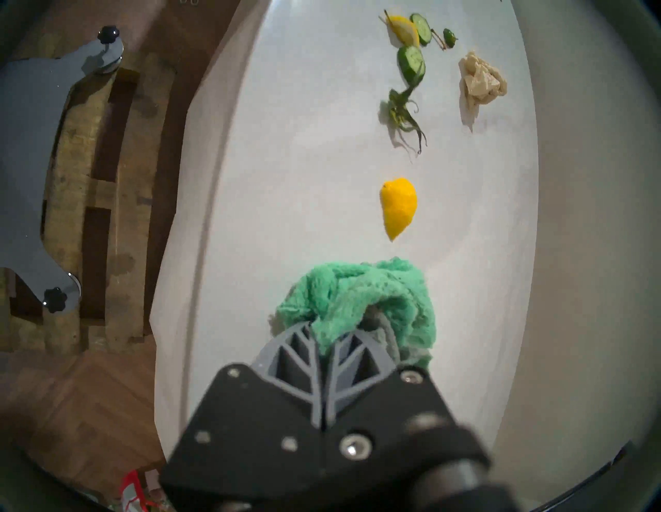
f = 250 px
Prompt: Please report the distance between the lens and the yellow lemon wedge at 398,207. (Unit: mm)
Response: 154 mm

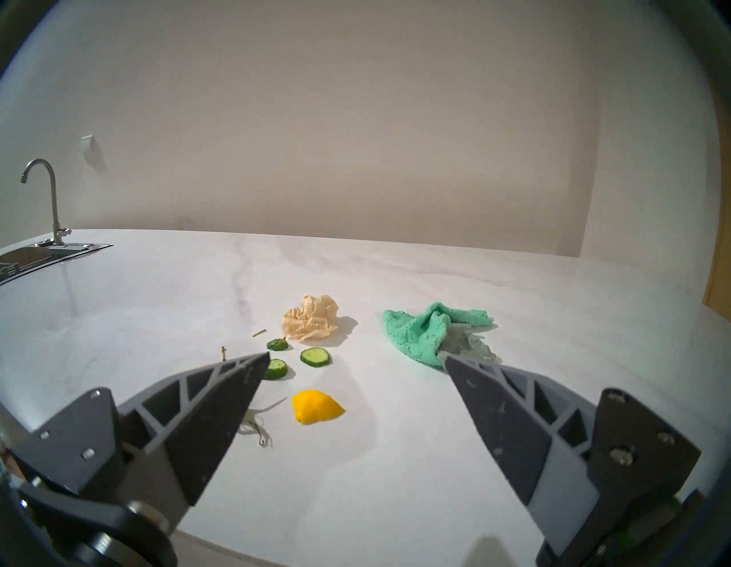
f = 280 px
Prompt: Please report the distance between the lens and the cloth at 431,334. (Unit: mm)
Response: 300 mm

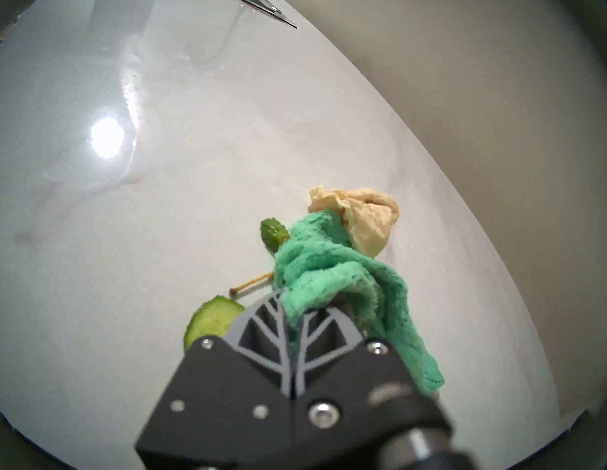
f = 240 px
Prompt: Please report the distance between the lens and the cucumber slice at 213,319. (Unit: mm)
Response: 93 mm

